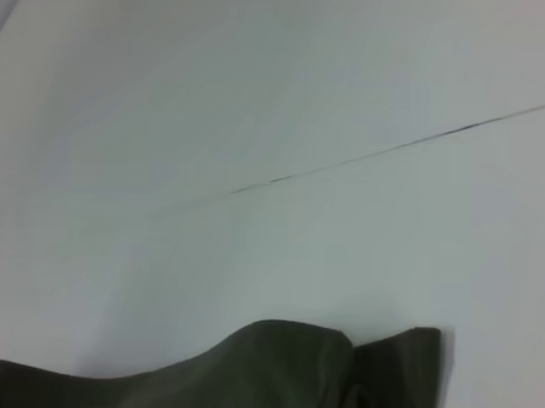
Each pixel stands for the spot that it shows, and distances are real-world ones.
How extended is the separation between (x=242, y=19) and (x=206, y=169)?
0.162 metres

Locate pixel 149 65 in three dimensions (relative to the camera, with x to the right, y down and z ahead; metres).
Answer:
(-0.106, -0.120, 0.656)

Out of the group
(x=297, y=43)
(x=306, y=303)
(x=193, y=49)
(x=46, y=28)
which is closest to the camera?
(x=306, y=303)

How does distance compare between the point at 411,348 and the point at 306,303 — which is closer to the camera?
the point at 411,348

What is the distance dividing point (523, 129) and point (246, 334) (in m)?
0.162

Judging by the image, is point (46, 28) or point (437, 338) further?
point (46, 28)

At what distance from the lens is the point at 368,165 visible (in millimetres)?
401

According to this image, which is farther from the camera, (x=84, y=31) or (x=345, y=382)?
(x=84, y=31)

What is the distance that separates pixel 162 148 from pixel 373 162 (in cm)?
20.0

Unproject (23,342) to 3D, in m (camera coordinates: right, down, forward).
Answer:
(-0.166, 0.092, 0.498)

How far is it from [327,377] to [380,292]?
4.5 centimetres

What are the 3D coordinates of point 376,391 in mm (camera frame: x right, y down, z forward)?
(42, 76, 310)

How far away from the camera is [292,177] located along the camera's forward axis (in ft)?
1.427

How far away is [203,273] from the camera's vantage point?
0.429 meters

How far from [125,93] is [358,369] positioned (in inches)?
15.76

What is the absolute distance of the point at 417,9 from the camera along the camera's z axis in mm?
464

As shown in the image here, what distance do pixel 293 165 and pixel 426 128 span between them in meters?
0.083

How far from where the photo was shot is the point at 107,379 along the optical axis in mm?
422

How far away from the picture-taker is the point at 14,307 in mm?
535

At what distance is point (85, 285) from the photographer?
497 millimetres

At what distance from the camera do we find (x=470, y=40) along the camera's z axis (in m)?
0.416

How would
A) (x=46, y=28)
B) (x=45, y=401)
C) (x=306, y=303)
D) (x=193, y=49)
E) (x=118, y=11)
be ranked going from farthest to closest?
(x=46, y=28) > (x=118, y=11) > (x=193, y=49) > (x=45, y=401) > (x=306, y=303)

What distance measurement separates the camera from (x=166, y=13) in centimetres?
70.6
